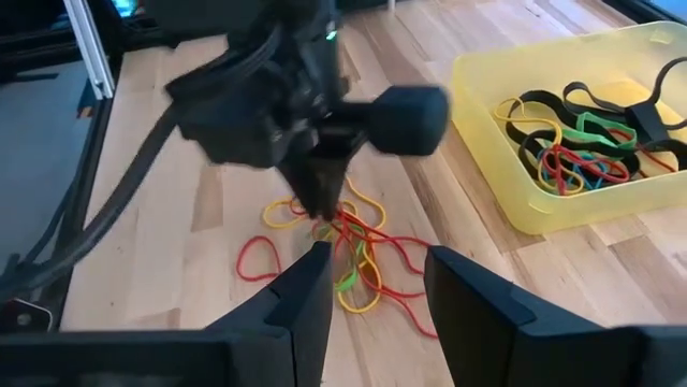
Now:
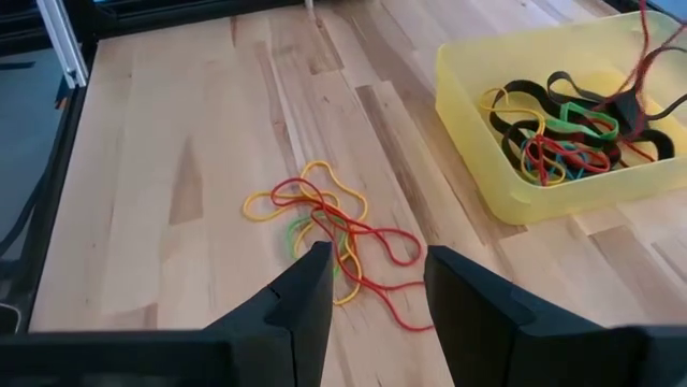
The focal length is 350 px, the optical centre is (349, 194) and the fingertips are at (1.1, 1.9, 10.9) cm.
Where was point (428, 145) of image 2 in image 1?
[445, 155]
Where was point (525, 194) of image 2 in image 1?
[543, 203]
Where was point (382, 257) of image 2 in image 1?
[400, 265]
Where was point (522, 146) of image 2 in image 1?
[538, 156]
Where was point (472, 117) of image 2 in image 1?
[489, 127]
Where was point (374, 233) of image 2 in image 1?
[392, 241]
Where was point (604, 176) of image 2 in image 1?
[624, 186]
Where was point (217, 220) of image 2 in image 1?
[236, 228]
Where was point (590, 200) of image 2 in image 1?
[610, 210]
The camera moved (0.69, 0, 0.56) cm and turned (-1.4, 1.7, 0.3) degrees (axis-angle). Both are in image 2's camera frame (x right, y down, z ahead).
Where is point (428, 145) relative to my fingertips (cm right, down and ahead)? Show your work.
Same point in image 1: (445, 155)
Lens distortion: small
Without the rotation = (445, 155) rotated by (1.4, -1.7, -0.3) degrees = (434, 146)
Disparity in x = 434 − 428 = 6 px, too small to triangulate
Estimated depth ≈ 35.3 cm
Right of the camera = (x − centre x) × depth / focal length = (428 − 349) × 35.3 / 350 = 8.0 cm
Down from the camera = (y − centre y) × depth / focal length = (145 − 194) × 35.3 / 350 = -4.9 cm
Offset = (right, down, depth) − fingertips = (8.0, -4.9, 35.3) − (1.1, 1.9, 10.9) = (6.9, -6.8, 24.4) cm
Between the fingers? no
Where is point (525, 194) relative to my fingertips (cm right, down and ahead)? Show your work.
Same point in image 1: (543, 203)
Lens distortion: small
Without the rotation = (543, 203) rotated by (1.4, -1.7, -0.3) degrees = (530, 193)
Disparity in x = 530 − 525 = 5 px, too small to triangulate
Estimated depth ≈ 24.9 cm
Right of the camera = (x − centre x) × depth / focal length = (525 − 349) × 24.9 / 350 = 12.5 cm
Down from the camera = (y − centre y) × depth / focal length = (194 − 194) × 24.9 / 350 = 0.0 cm
Offset = (right, down, depth) − fingertips = (12.5, 0.0, 24.9) − (1.1, 1.9, 10.9) = (11.4, -1.9, 14.0) cm
Between the fingers? no
